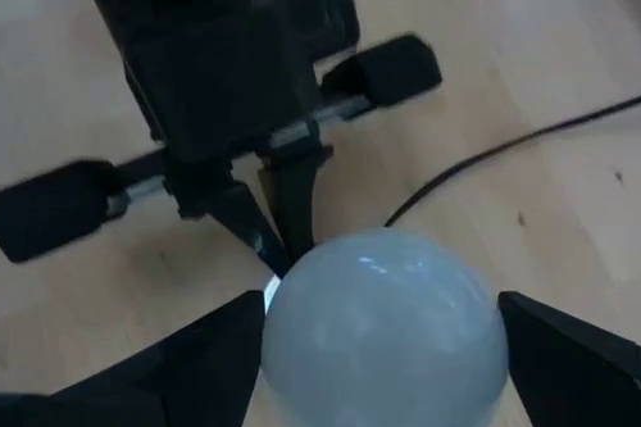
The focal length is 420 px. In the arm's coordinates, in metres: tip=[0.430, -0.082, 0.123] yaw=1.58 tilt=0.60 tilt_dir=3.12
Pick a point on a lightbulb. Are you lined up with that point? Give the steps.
Lightbulb: at (383, 336)
Spot straight below the gripper: (379, 304)
Gap right in the image ≈ -0.001 m
Gap up in the image ≈ -0.008 m
Image right, in the arm's axes = (cos(yaw), sin(yaw)) = (cos(1.58), sin(1.58)) = (-0.009, 1.000)
Image up, in the arm's axes = (-sin(yaw), cos(yaw)) = (-1.000, -0.009)
Move = gap right * image right + gap up * image up = -0.001 * (-0.009, 1.000) + (-0.008) * (-1.000, -0.009) = (0.008, -0.001) m
Target = tip + move = (0.430, -0.082) + (0.008, -0.001) = (0.438, -0.083) m
Distance to move = sqrt(0.008^2 + (-0.001)^2) = 0.008 m
Lined up (within 0.02 m)? 0.008 < 0.02, so yes
